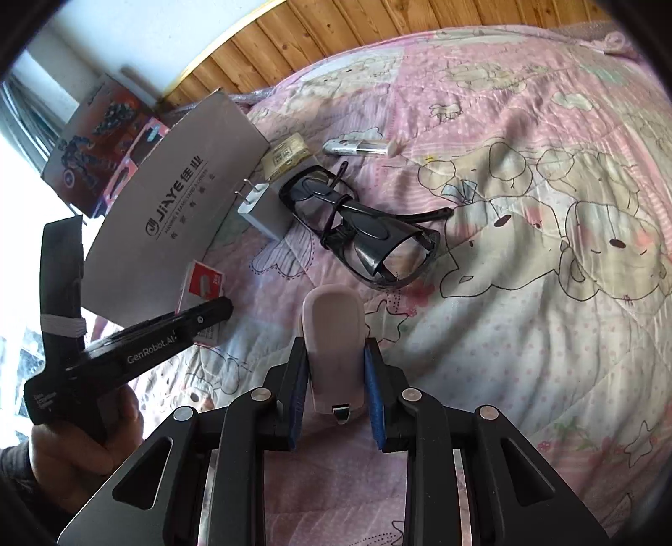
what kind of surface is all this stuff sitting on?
It's sitting on a pink and white quilted cover with cartoon animals on it.
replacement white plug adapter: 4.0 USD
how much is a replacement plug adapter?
A replacement plug adapter costs 4.0 USD.
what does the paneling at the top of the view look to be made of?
The paneling looks like it's made of wood.
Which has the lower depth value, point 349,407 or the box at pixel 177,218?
Point 349,407.
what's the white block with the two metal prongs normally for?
charging devices from a wall outlet
